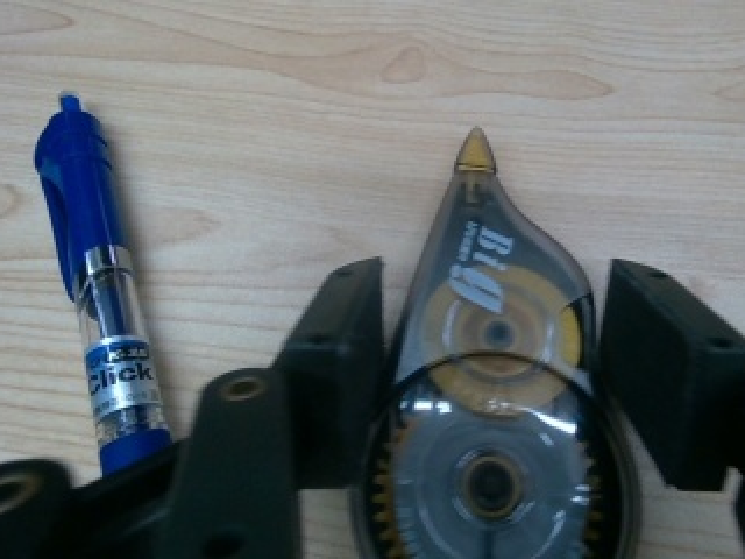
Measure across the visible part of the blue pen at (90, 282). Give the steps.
Actual size ≈ 1.3 cm
Edge pixels: (67, 288), (130, 274)
Size in the image = √((130 − 67)² + (288 − 274)²) = 65 px
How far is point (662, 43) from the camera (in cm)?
15.0
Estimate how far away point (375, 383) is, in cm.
8.4
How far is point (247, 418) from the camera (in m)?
0.061
